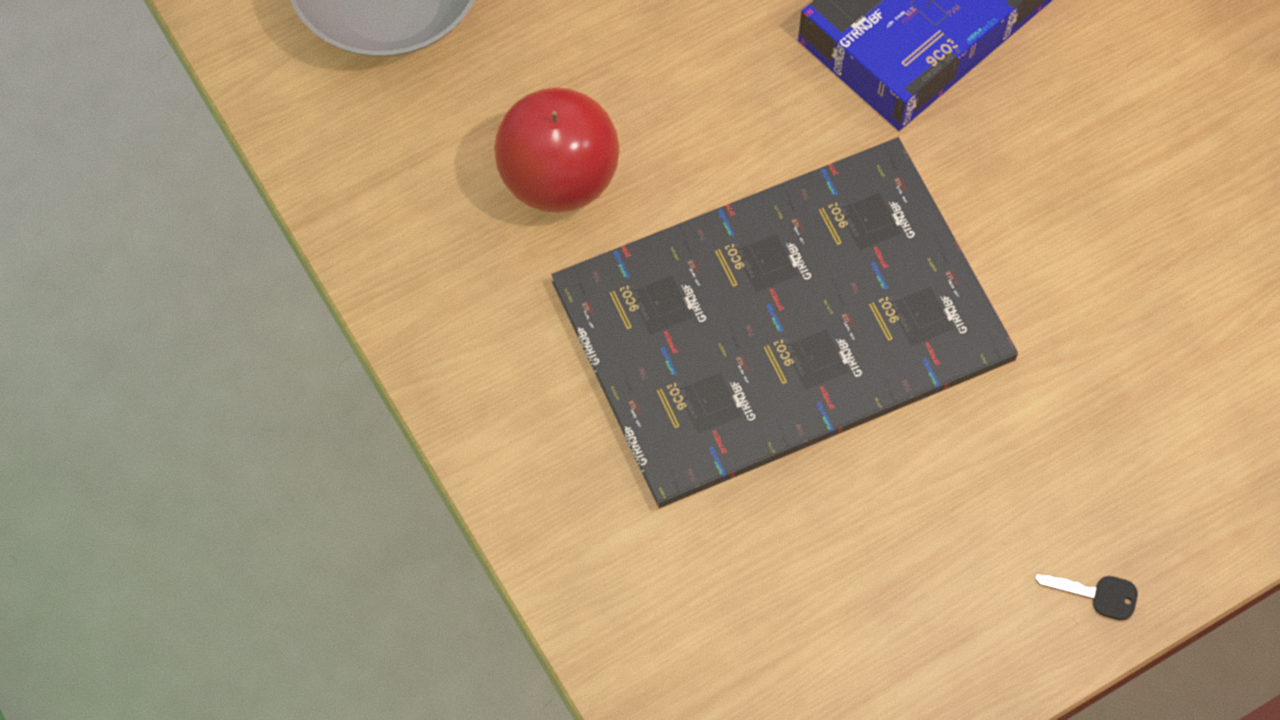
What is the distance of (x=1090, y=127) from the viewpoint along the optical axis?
1.445 meters

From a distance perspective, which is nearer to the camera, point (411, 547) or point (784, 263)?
point (784, 263)

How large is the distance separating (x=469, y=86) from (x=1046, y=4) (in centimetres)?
37.3

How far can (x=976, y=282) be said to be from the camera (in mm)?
1388

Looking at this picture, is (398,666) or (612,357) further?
(398,666)

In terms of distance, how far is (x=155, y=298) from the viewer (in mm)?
2089

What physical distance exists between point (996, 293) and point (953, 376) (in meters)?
0.068

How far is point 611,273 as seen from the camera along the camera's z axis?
54.75 inches

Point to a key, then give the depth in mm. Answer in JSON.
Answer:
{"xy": [1101, 595], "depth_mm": 1318}

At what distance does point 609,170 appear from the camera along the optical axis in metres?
1.383

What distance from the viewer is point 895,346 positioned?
53.99 inches

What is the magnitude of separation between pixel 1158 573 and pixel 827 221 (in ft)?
0.945

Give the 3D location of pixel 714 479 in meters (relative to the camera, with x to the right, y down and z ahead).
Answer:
(0.043, 0.069, 1.338)

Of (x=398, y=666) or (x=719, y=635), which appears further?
(x=398, y=666)

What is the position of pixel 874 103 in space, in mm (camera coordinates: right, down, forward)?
(147, -161, 1443)

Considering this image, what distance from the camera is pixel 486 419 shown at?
4.479 ft

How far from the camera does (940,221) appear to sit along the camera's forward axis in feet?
4.610

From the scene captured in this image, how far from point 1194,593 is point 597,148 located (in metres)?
0.433
